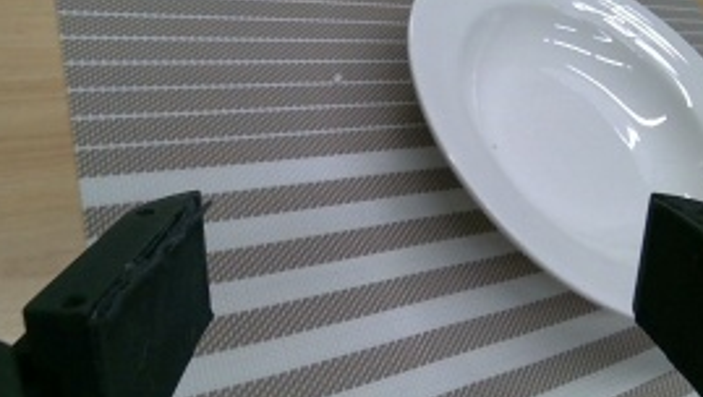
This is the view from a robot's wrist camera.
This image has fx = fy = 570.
Q1. Say which is nearer to the lens: the point at [560, 306] or the point at [398, 335].
A1. The point at [398, 335].

Q2. How far does the camera sit from the point at [296, 97]?
A2. 24.3 centimeters.

Q3. Does the camera see the point at [275, 374] at a greater distance than the point at [113, 32]?
A3. No.

